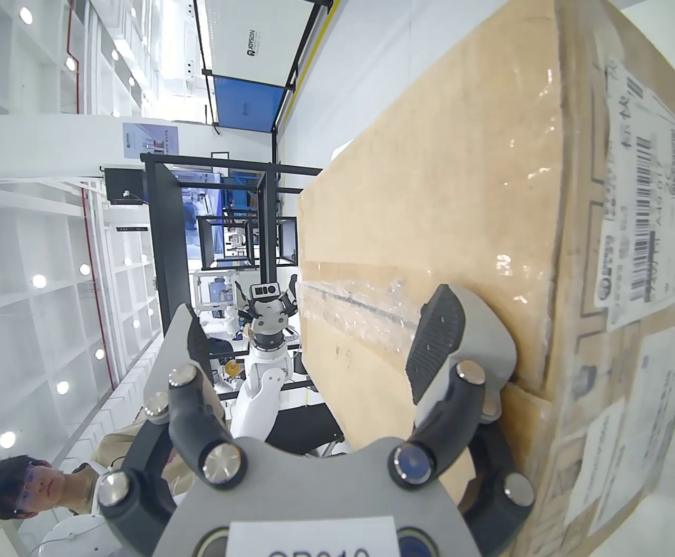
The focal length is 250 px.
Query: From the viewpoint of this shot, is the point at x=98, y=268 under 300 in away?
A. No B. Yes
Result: B
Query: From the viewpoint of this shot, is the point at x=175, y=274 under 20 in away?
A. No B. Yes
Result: A
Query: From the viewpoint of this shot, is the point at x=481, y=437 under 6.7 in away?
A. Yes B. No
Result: A
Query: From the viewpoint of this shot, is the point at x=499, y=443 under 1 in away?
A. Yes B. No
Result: B
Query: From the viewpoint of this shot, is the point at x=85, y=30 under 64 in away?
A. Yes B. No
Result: B
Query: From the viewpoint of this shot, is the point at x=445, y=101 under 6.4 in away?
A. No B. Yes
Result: B
